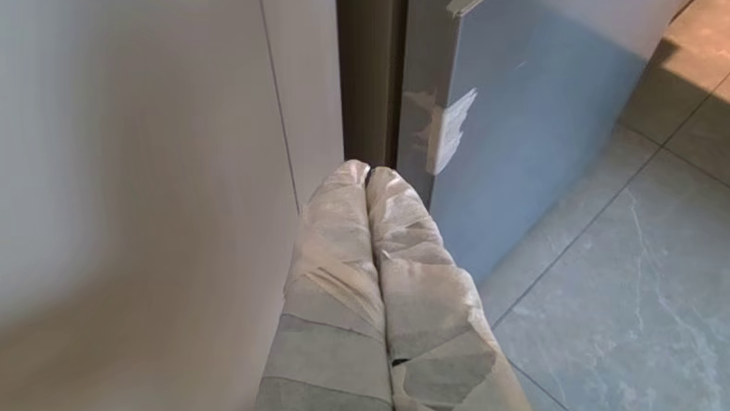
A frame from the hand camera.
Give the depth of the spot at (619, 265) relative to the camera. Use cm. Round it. about 118 centimeters
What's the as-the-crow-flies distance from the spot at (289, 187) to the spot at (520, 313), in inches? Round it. about 27 inches
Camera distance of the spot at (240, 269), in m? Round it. about 0.59 meters
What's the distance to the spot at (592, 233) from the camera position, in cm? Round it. about 121 centimeters
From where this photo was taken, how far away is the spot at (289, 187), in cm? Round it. about 56 centimeters
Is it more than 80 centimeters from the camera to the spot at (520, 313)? yep
